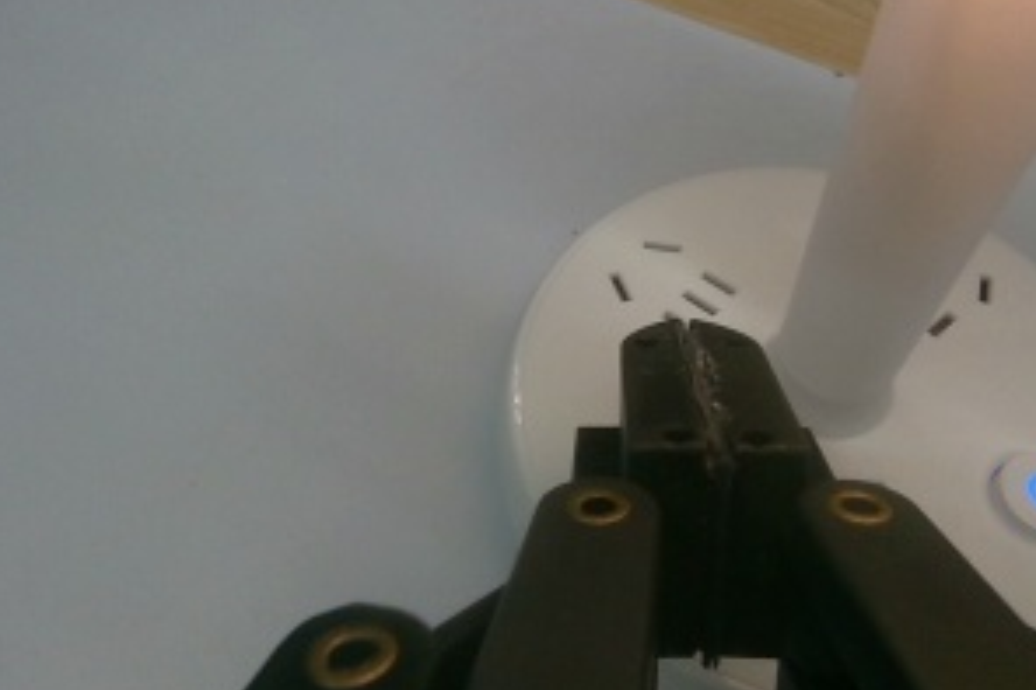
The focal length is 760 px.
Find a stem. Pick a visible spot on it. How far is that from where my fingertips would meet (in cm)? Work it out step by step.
Where the fingertips would meet: at (668, 390), depth ~ 11.2 cm
Stem: at (936, 152), depth ~ 8.4 cm
Ahead = object depth - fingertip depth = 8.4 - 11.2 = -2.8 cm
Right of the fingertips ~ 2.8 cm
Down from the fingertips ~ -2.8 cm
Total distance = sqrt(ahead**2 + right**2 + down**2) = sqrt((-2.8)**2 + 2.8**2 + (-2.8)**2) = 4.8 cm
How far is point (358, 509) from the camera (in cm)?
15.3
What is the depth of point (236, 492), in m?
0.154
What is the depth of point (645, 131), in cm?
22.1
